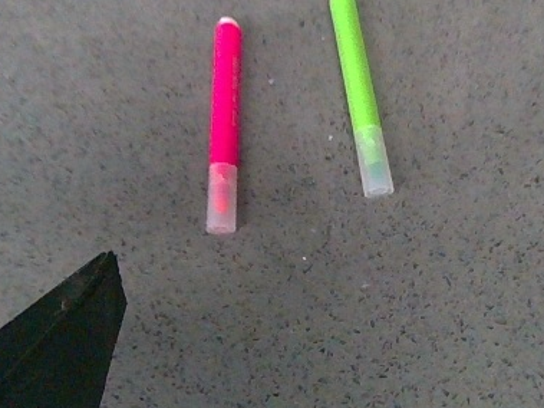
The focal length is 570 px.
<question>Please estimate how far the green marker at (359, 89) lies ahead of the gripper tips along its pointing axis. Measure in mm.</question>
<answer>211 millimeters from the fingertips.</answer>
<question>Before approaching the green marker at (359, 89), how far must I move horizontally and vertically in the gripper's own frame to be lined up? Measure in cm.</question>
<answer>The gripper should go 2.3 centimeters to the right and 6.2 centimeters down.</answer>
